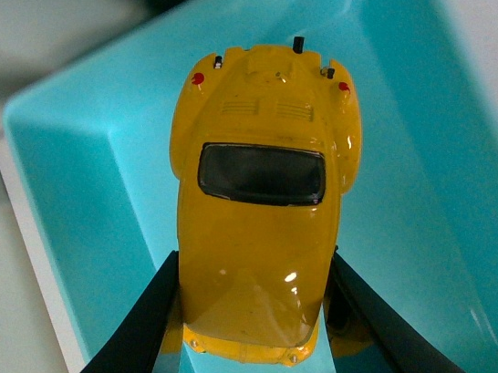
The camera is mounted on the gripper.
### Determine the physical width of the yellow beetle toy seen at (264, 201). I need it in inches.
1.3 in

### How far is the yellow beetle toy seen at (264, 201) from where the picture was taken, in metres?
0.074 m

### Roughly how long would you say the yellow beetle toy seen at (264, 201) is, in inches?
3.0 in

